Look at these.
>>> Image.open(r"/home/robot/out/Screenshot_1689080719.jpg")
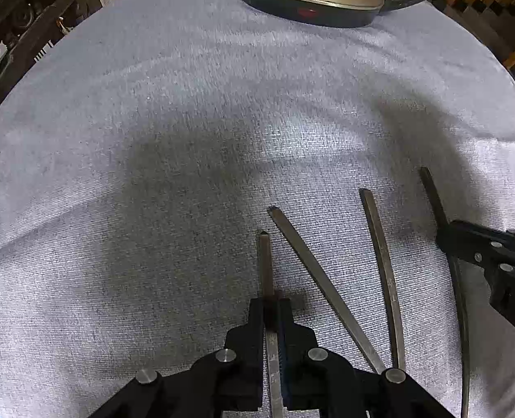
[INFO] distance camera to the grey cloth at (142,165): 13 centimetres
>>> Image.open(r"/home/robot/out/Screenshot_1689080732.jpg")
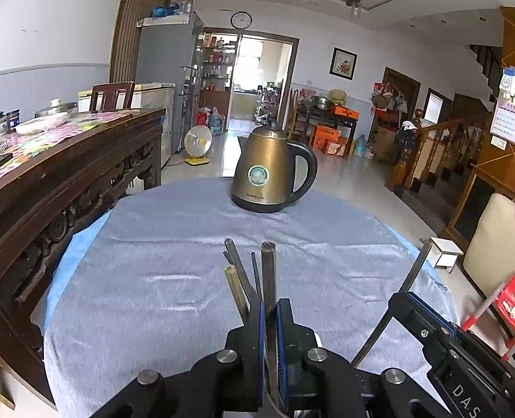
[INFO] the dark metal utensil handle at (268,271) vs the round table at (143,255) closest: the dark metal utensil handle
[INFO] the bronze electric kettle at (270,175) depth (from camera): 62 centimetres
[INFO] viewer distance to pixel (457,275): 154 centimetres
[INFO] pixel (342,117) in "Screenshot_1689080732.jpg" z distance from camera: 390 centimetres
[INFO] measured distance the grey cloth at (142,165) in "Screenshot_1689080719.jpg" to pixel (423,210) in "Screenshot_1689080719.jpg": 17 centimetres
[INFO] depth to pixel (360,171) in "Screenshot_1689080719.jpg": 13 centimetres
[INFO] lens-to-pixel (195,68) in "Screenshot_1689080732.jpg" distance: 319 centimetres
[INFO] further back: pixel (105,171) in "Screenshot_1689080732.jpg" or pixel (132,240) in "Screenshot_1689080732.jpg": pixel (105,171) in "Screenshot_1689080732.jpg"
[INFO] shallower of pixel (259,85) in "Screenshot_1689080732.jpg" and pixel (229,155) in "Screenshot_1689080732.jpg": pixel (229,155) in "Screenshot_1689080732.jpg"
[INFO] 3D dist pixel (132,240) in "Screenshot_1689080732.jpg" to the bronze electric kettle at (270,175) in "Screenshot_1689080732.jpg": 35 centimetres
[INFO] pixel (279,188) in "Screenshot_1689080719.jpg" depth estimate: 13 centimetres
